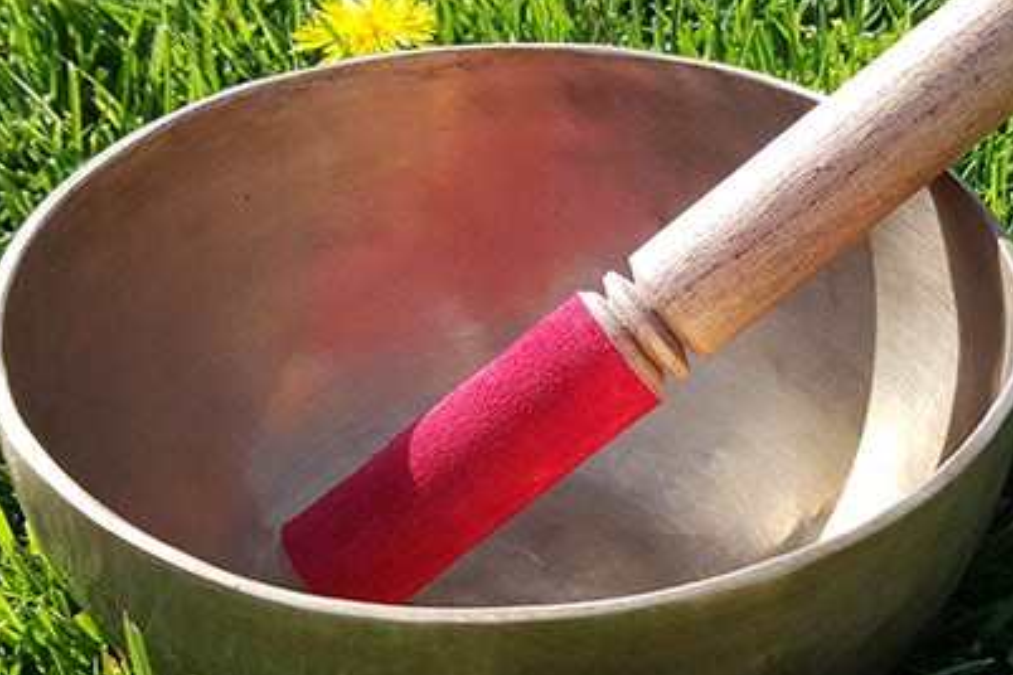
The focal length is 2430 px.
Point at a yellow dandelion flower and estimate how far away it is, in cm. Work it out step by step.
Pixel: (366, 26)
Endpoints: (293, 36), (434, 13)
Apparent size = √((434 − 293)² + (36 − 13)²) = 143 px
Real size ≈ 3.8 cm
Depth = focal length × real size / apparent size = 2430 × 3.8 / 143 = 64.6 cm
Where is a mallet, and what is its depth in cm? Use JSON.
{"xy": [691, 283], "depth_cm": 46.2}
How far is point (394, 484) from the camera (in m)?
0.491
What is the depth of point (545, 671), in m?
0.402
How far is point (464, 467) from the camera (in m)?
0.483
